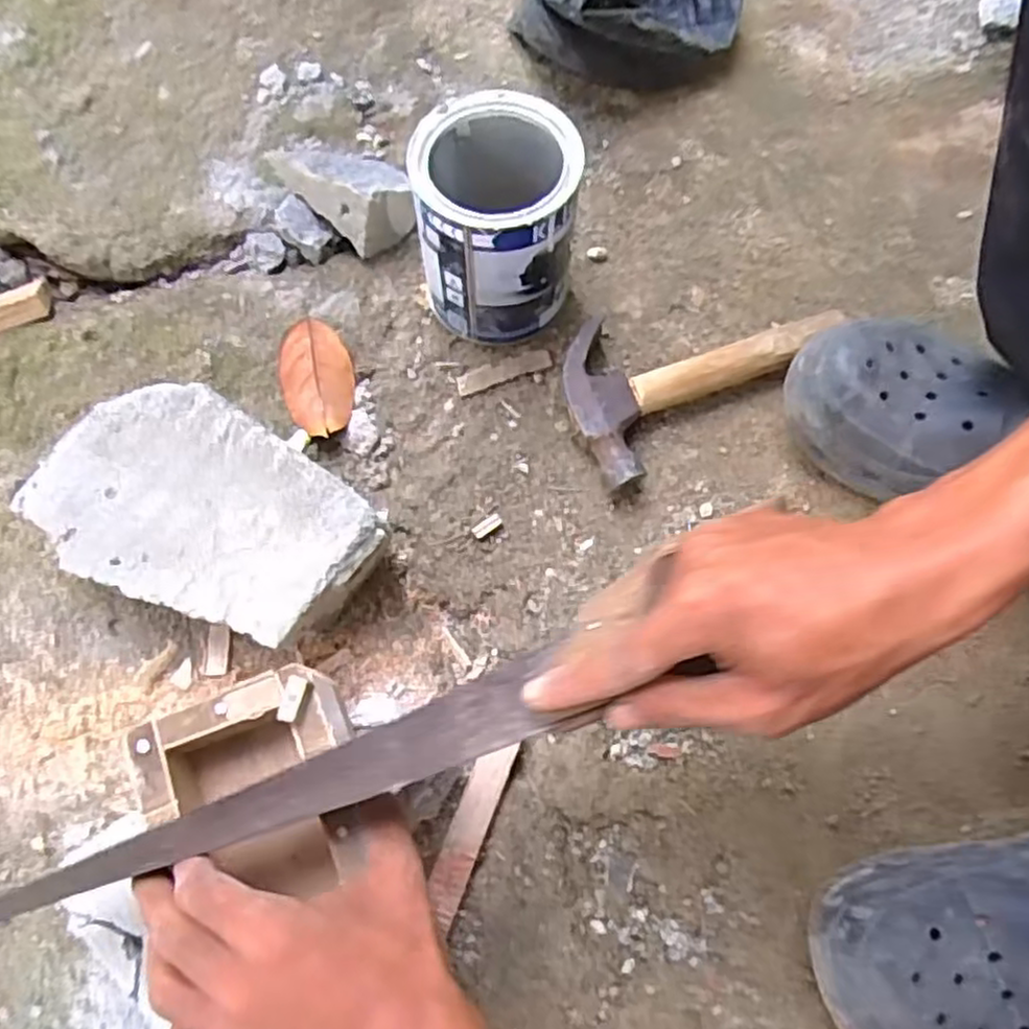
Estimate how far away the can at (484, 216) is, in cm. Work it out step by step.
Endpoints: (494, 90), (494, 344)
Actual size ~ 18.1 cm
Size in the image = 344 - 90 = 254 px
Focal length ~ 750 px
Depth = focal length * actual size / size in the image = 750 * 18.1 / 254 = 53.4 cm
